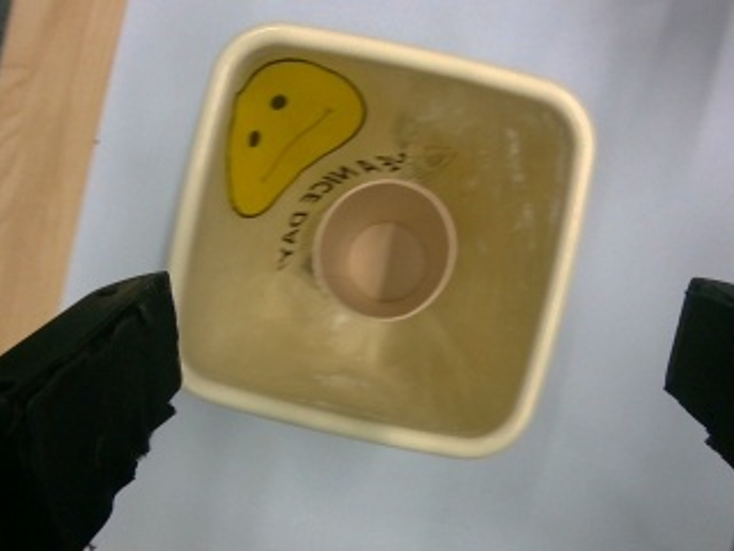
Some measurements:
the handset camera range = Not in view.
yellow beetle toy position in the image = No yellow beetle toy in view.
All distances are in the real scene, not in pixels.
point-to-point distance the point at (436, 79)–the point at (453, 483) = 26.9 centimetres.
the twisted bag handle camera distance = Twisted bag handle not found.
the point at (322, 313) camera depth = 32.9 centimetres.
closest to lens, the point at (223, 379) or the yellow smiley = The point at (223, 379).
